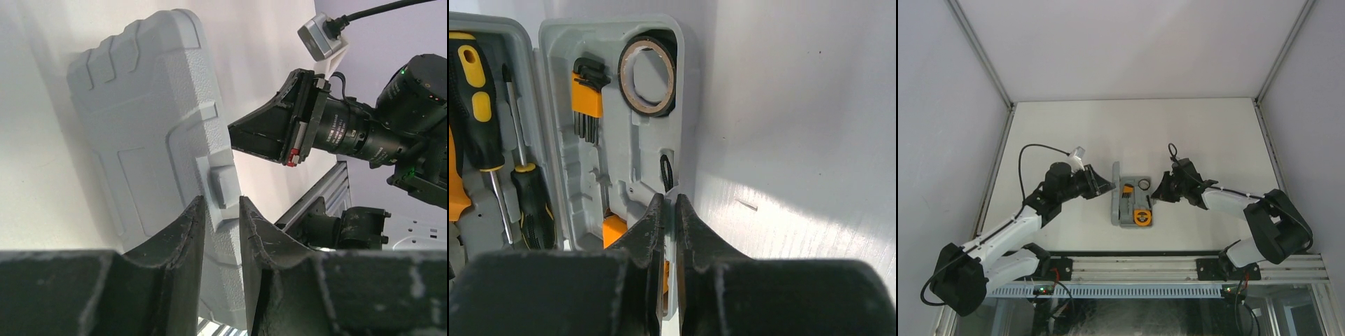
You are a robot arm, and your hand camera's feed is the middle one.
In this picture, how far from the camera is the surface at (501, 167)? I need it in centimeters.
20.7 centimeters

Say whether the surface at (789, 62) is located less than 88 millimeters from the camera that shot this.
no

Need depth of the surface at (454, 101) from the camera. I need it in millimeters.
172 millimeters

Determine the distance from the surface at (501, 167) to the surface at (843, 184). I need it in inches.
8.8 inches

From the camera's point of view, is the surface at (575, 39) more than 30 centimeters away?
no

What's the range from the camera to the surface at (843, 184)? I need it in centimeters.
12.1 centimeters

